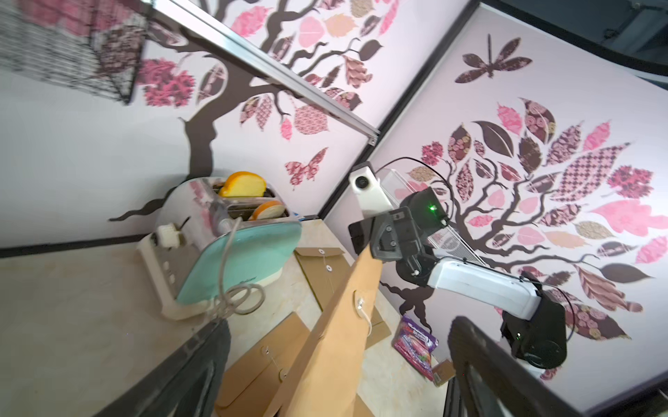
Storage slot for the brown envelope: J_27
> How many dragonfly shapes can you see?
One
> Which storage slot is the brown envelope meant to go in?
The brown envelope should go in slot J_27.
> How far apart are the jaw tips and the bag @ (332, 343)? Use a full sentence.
The straight-line distance between the gripper tips and the bag @ (332, 343) is 0.086 metres.
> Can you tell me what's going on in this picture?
A gripper holds a brown envelope-like item over a pale tabletop with a mint-and-white toaster, more brown envelopes, a small colourful packet and a white-and-black robot arm, against walls decorated with pink-leaved trees.
